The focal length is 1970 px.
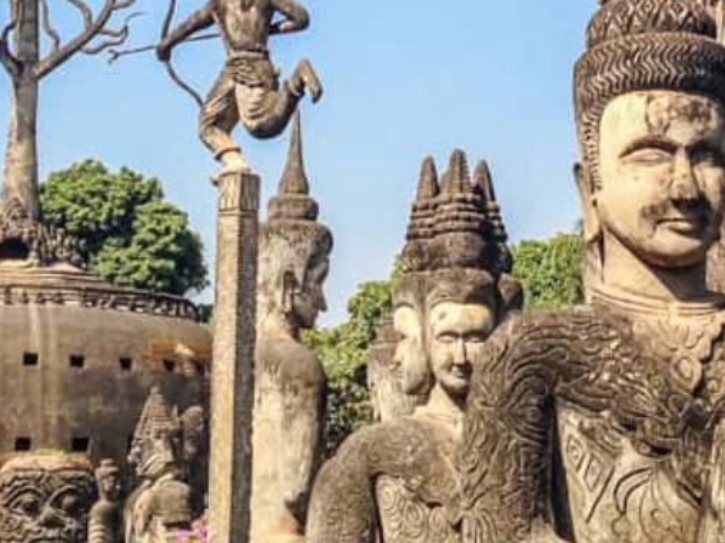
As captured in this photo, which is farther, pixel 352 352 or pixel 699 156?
pixel 352 352

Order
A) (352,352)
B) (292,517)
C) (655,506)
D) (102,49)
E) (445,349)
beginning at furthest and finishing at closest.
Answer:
1. (352,352)
2. (102,49)
3. (292,517)
4. (445,349)
5. (655,506)

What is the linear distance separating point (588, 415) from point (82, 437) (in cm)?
2862

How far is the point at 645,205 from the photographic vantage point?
4.57m

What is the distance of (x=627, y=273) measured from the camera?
182 inches

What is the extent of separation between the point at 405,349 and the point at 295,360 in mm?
5642

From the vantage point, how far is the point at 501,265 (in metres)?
9.68

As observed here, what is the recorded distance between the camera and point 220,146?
46.9ft

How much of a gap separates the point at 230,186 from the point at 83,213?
3910 centimetres

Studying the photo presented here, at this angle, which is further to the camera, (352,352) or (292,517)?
(352,352)

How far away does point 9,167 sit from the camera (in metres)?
40.4

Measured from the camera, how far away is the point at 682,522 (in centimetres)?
437

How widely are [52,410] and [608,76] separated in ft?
93.2

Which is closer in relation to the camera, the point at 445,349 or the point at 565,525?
the point at 565,525

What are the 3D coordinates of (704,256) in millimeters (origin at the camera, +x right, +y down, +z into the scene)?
(799, -35, 4630)

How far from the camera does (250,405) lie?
13182 millimetres

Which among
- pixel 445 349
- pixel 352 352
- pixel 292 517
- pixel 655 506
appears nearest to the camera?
pixel 655 506

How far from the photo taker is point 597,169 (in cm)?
483

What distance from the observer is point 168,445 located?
25.4 metres

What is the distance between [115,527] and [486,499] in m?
21.3

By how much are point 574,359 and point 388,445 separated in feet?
14.1

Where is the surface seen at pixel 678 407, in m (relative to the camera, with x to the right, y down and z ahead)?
(0.71, 0.31, 4.46)

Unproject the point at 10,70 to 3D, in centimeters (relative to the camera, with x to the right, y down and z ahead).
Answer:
(-728, -416, 4058)
